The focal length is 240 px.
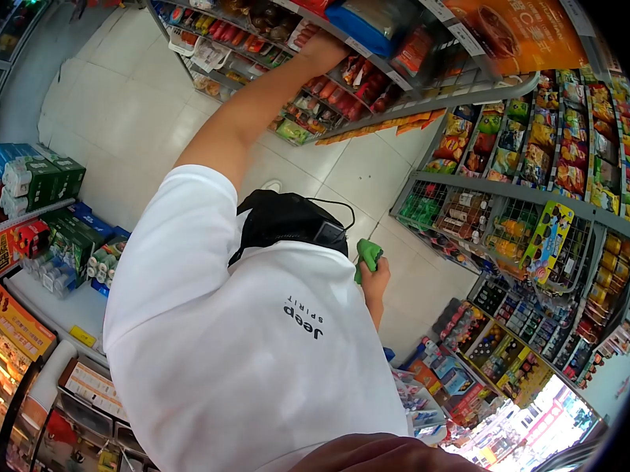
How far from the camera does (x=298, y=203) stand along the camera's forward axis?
479 mm

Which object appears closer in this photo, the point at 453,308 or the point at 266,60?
the point at 266,60

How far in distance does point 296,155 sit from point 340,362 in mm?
1359

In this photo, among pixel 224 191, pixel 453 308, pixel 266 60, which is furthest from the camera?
pixel 453 308

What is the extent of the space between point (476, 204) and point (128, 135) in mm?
2080

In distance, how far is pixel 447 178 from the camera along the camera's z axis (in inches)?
51.43

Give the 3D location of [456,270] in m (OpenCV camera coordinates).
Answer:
(1.337, 0.310, 1.972)

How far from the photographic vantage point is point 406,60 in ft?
1.071

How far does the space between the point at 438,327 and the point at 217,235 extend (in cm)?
250.3

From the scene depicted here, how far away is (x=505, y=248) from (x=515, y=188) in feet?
1.109

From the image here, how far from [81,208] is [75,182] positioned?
176 mm

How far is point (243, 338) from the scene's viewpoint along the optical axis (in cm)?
15.6

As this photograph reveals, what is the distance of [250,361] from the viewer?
0.147m

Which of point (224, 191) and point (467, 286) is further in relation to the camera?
point (467, 286)

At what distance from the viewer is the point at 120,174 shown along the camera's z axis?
117.3 cm

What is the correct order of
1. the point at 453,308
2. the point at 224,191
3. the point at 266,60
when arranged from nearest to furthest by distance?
the point at 224,191, the point at 266,60, the point at 453,308

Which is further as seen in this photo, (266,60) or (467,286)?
(467,286)

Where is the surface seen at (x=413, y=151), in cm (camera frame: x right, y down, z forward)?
(70.3, -59.6, 153.9)

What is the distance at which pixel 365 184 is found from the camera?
1574mm

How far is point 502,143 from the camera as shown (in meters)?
1.025

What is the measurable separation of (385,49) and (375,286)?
1.761 feet

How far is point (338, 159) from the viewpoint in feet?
4.838

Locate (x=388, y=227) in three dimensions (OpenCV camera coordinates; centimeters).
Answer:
(54.1, -6.1, 171.3)
